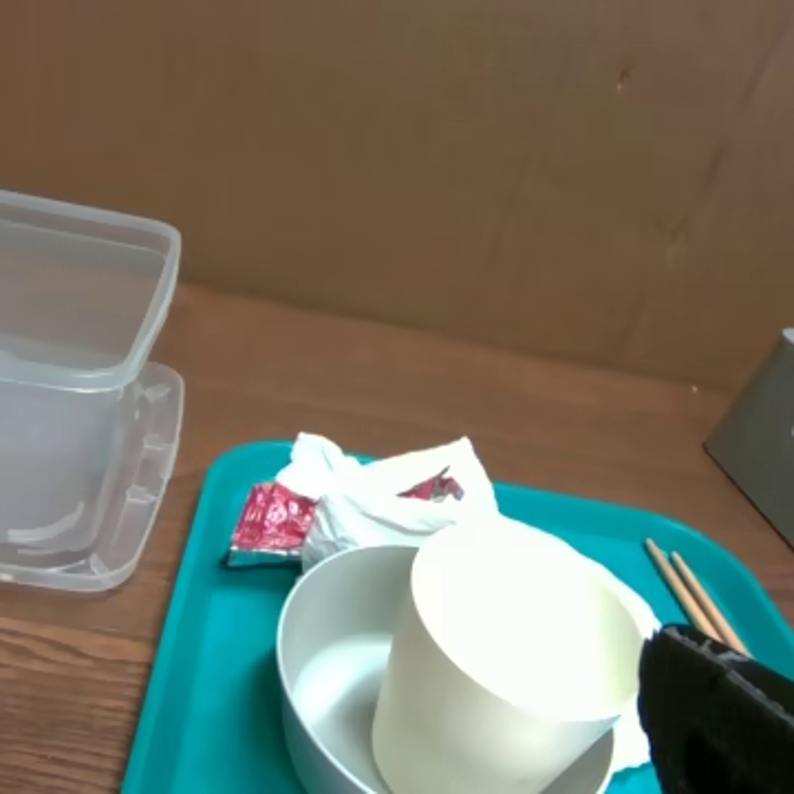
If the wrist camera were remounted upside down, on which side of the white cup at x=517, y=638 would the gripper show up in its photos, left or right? right
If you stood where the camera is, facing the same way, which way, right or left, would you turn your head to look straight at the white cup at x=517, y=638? right
